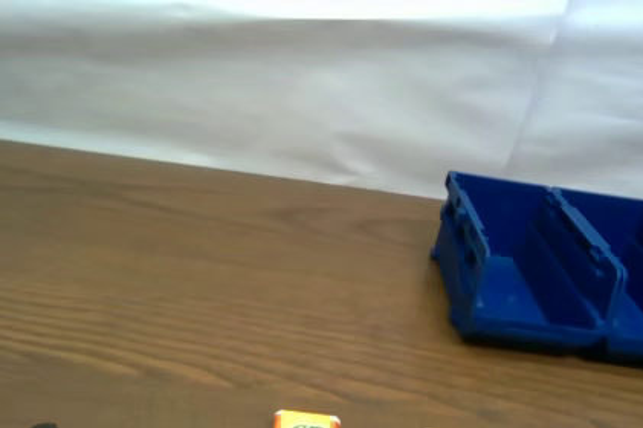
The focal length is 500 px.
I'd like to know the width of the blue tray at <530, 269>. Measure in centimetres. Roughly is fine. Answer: Maybe 16 centimetres.
